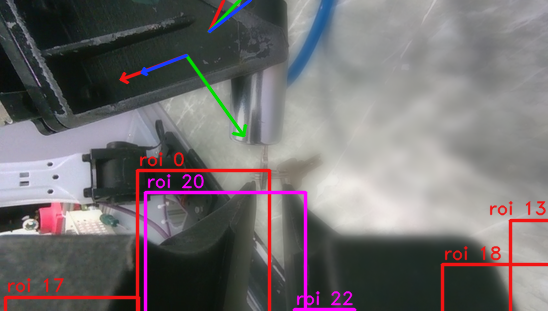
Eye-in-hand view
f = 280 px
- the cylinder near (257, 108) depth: 0.116m.
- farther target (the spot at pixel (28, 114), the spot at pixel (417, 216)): The spot at pixel (417, 216).
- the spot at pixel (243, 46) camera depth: 0.104m.
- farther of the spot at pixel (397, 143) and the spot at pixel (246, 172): The spot at pixel (246, 172).
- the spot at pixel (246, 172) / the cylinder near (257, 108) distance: 0.277m.
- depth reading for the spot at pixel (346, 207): 0.279m.
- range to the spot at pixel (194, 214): 0.462m.
